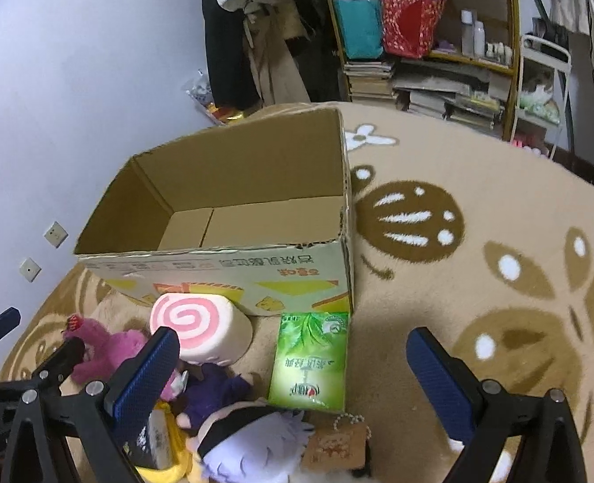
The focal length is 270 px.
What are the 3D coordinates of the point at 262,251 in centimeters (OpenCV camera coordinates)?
(-1.9, 0.5, 14.6)

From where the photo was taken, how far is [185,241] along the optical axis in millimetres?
315

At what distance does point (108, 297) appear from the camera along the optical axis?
295mm

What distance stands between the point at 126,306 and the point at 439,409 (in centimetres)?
33.4

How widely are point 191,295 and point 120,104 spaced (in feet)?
3.578

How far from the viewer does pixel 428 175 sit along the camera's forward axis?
0.983 ft

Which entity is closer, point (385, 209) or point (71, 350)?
point (71, 350)

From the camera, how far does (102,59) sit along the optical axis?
27.00 inches

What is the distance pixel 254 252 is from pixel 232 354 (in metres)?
0.107

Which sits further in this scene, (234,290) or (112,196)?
(112,196)

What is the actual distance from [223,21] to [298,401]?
3.803 ft

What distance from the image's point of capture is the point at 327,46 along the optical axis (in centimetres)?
97.3

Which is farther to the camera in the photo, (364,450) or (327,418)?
(327,418)

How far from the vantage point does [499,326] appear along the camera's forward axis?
17.6 centimetres

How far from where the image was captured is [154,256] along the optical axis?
0.534ft

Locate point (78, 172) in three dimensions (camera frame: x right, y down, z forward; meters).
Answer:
(-0.887, -0.291, 0.820)

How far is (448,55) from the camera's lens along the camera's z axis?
67.7cm
